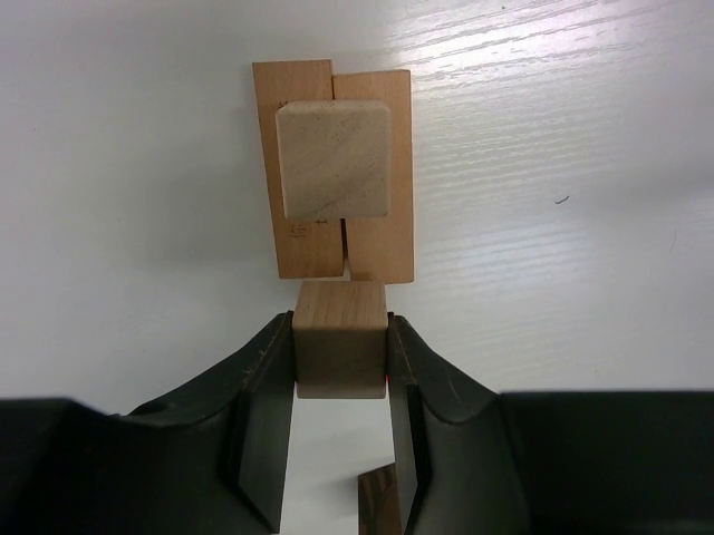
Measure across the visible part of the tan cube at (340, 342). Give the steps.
Real size ~ 4.0 cm
Edge pixels: (340, 281), (340, 398)
Size in the image = 398 - 281 = 117 px
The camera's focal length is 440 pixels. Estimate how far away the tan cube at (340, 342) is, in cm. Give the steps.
Depth = focal length * real size / size in the image = 440 * 4.0 / 117 = 15.0 cm
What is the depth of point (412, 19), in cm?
14.2
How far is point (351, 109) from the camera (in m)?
0.112
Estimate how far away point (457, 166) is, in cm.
16.3
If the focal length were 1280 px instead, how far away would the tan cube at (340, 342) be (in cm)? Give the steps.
Depth = focal length * real size / size in the image = 1280 * 4.0 / 117 = 43.8 cm
